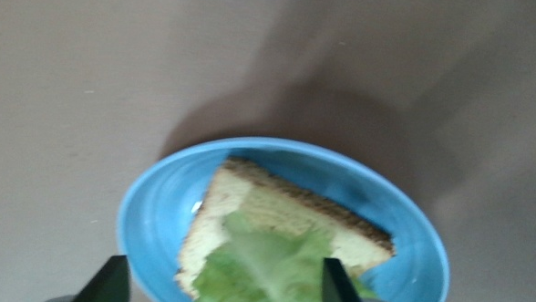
To line up with the gripper, the plate near column 161, row 202 must be moved to the right in this image.
As the camera sees it, getting the plate near column 161, row 202 to the lettuce near column 259, row 283 takes a move of 60 millimetres to the right, 43 millimetres down and 18 millimetres back.
The vertical direction in the picture that takes the lettuce near column 259, row 283 to the bread near column 279, row 205 is up.
